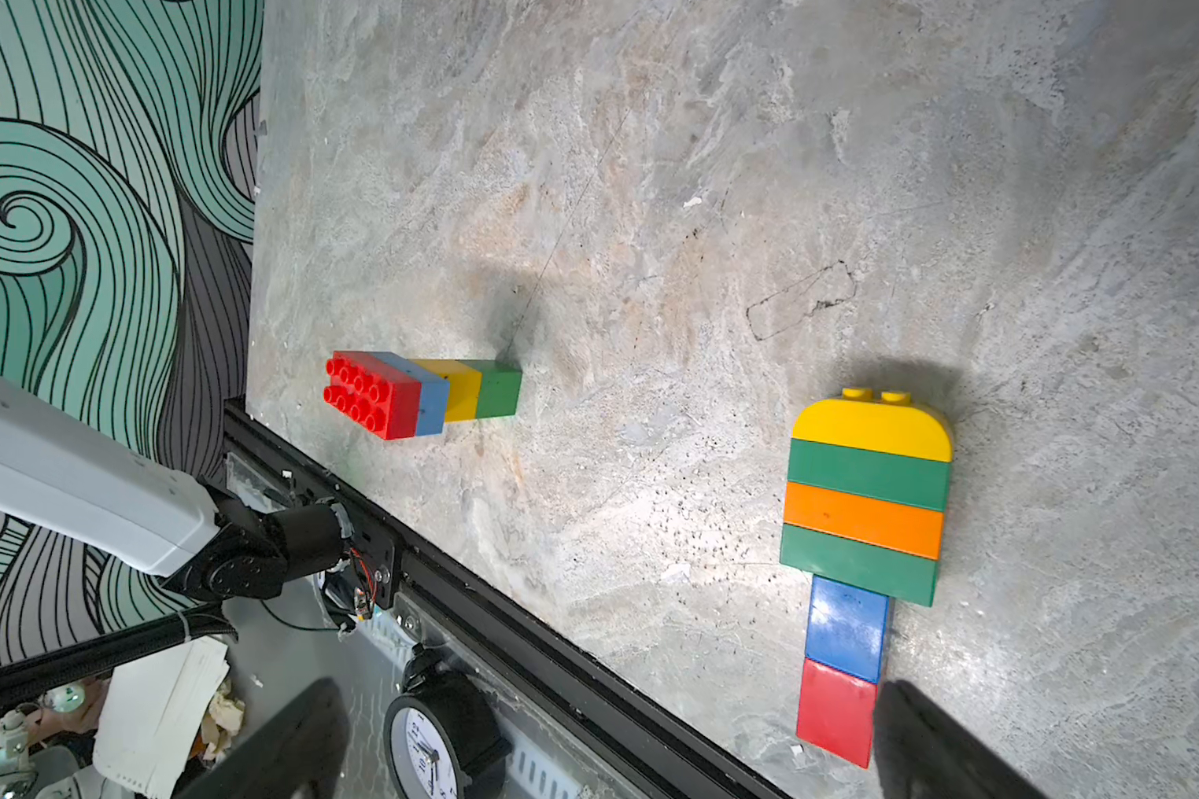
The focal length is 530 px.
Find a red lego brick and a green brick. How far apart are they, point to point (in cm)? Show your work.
Red lego brick: at (837, 701), depth ≈ 24.4 cm
Green brick: at (890, 572), depth ≈ 22.8 cm
Difference in the image plane ≈ 6.1 cm
Depth difference = 24.4 - 22.8 = 1.6 cm
Distance = √(difference in the image plane² + depth difference²) = √(6.1² + 1.6²) = 6.3 cm
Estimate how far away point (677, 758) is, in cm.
32.9
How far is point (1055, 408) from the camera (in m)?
0.22
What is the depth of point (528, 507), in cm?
39.6
